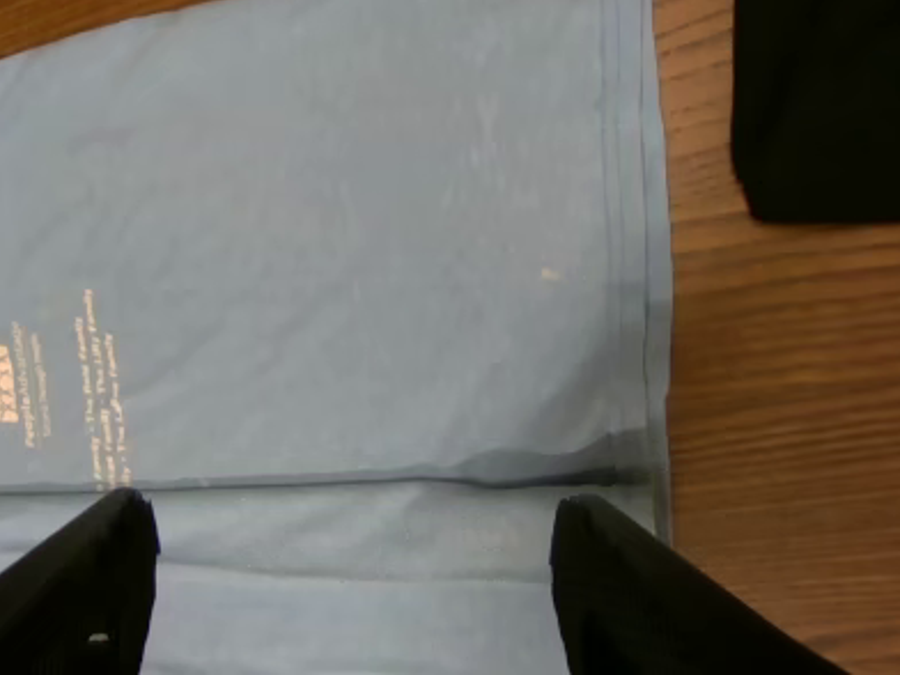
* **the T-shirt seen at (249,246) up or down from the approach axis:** down
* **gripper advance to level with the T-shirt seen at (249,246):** 245 millimeters
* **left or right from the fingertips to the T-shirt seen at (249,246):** left
